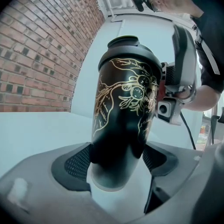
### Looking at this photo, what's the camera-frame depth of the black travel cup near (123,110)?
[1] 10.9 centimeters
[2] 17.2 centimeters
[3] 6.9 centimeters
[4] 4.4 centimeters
[3]

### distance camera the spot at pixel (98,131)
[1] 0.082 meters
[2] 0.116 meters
[1]

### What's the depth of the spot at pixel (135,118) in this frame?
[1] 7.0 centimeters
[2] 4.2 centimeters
[1]

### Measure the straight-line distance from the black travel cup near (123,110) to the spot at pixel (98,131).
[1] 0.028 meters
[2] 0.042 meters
[2]

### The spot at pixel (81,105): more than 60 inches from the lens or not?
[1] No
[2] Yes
[1]

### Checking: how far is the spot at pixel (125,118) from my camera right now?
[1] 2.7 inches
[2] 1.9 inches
[1]

